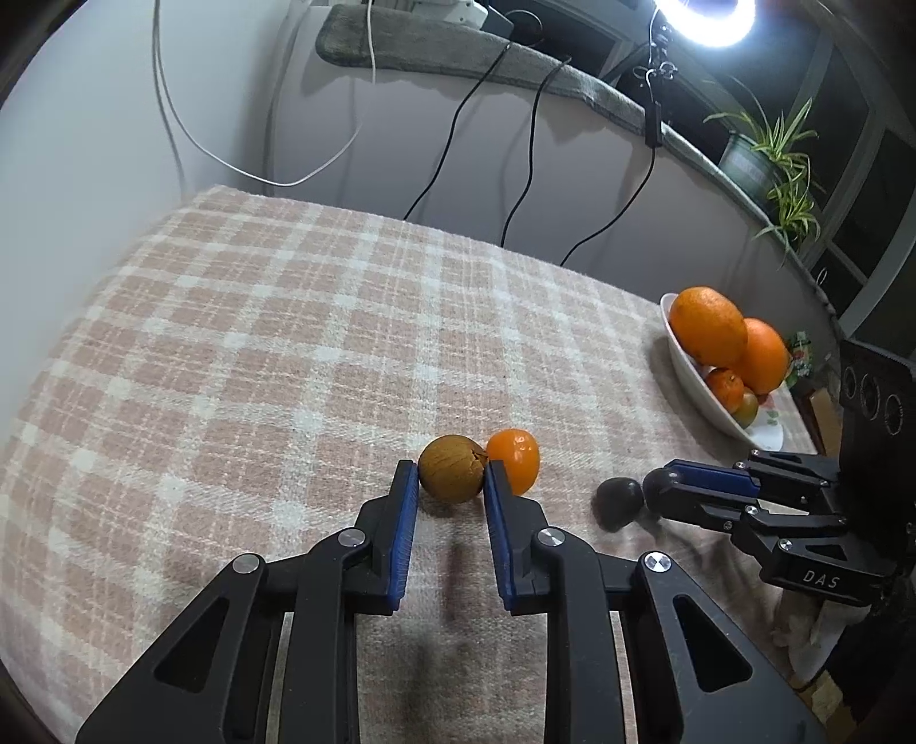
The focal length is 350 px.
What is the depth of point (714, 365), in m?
0.218
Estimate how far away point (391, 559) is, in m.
0.074
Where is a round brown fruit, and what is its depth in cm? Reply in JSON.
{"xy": [448, 467], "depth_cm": 11.4}
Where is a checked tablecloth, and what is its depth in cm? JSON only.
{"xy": [258, 355], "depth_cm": 14.3}
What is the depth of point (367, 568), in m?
0.073
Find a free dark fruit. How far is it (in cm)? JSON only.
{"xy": [620, 502], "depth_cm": 13.7}
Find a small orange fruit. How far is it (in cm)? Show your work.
Position in the image: (516, 458)
Edges: (499, 431), (535, 481)
Size in pixels = √((535 − 499)² + (481 − 431)²) = 62 px
Actual size ≈ 2.5 cm
Depth = focal length × actual size ÷ size in pixels = 350 × 2.5 ÷ 62 = 14.1 cm
